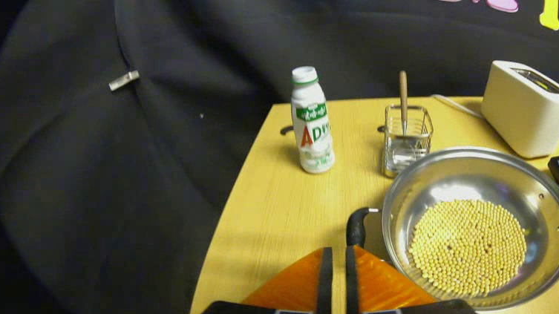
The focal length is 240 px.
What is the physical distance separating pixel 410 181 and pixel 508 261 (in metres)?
0.197

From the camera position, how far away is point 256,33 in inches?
22.05

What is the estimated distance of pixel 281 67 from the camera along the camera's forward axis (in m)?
0.625

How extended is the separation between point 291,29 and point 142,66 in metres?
0.452

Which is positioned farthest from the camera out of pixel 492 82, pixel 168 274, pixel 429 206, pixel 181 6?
pixel 168 274

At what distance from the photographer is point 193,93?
665mm

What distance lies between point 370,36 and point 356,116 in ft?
0.892

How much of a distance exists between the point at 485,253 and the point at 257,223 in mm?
324

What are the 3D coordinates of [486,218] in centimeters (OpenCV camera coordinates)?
(28.1, 10.9, 23.0)

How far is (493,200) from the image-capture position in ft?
0.798

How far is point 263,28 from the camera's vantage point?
552mm

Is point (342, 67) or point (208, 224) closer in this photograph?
point (342, 67)

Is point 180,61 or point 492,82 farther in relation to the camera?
point 180,61

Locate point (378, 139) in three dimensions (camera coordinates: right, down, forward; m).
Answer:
(0.202, -0.039, 0.452)

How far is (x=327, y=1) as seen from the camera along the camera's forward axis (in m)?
0.490

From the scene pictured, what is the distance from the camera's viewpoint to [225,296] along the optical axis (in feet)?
0.818

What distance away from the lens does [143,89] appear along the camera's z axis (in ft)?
1.962

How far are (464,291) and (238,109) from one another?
2.386 ft

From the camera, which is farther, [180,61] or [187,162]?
[187,162]

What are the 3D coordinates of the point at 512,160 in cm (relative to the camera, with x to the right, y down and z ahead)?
(33.4, 1.4, 22.3)

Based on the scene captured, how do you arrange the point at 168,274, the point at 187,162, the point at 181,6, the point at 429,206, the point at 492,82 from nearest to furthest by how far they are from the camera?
1. the point at 429,206
2. the point at 492,82
3. the point at 181,6
4. the point at 168,274
5. the point at 187,162

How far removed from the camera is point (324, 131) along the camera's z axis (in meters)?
0.357

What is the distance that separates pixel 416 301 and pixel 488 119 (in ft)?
1.901
